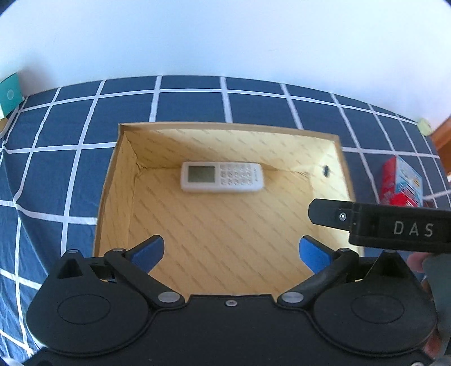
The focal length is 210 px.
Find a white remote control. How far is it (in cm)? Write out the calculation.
Location: (221, 176)
Endpoints: (180, 176), (263, 176)
Apparent size = 263 - 180 = 83 px
True size ≈ 13.1 cm
Distance = focal length * true size / apparent size = 210 * 13.1 / 83 = 33.1 cm
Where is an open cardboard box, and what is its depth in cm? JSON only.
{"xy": [342, 157], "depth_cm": 27.0}
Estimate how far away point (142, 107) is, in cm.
40.0
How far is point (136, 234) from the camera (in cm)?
29.1
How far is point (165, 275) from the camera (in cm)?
27.3
